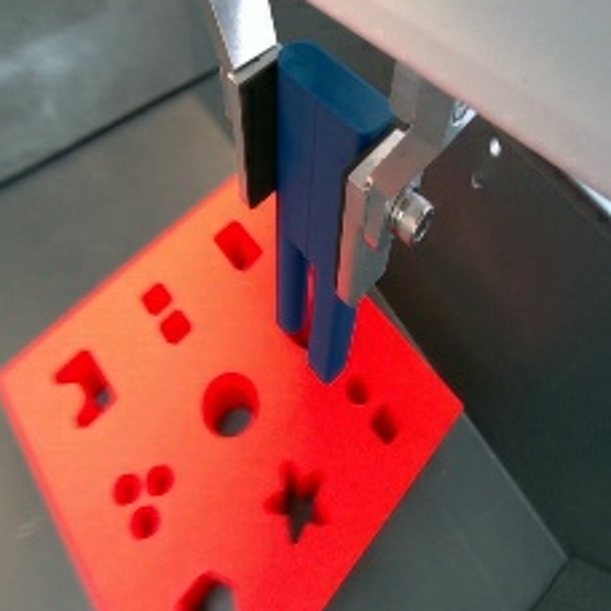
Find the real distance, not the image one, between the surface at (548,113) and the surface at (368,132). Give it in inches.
Approximately 2.4 in.

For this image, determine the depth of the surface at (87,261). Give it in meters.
Approximately 0.381 m.

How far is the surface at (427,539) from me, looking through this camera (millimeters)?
Approximately 299 mm.

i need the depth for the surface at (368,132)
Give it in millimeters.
Approximately 120 mm.

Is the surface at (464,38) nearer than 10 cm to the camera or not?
Yes.

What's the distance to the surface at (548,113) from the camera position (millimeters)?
Approximately 65 mm.

